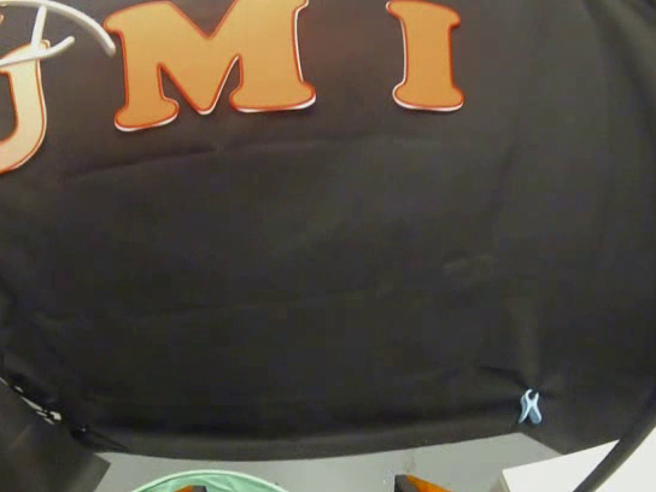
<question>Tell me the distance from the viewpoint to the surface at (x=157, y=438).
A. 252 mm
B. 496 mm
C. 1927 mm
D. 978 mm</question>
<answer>D. 978 mm</answer>
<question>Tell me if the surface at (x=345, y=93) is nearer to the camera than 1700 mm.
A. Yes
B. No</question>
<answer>A. Yes</answer>
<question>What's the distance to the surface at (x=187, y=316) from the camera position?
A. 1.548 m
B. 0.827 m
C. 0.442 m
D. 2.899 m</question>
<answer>B. 0.827 m</answer>
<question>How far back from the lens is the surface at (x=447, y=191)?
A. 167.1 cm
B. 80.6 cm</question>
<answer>B. 80.6 cm</answer>
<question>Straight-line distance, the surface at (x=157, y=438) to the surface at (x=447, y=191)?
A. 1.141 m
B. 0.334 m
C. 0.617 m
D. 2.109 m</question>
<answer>A. 1.141 m</answer>
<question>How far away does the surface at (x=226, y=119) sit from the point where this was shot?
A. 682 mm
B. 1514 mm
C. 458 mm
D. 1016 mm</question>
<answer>A. 682 mm</answer>
